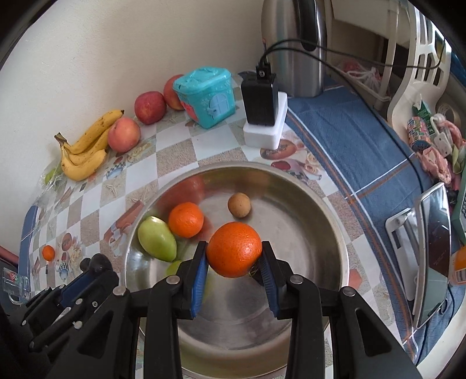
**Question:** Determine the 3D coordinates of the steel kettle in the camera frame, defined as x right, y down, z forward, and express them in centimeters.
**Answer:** (11.6, -24.8, 25.5)

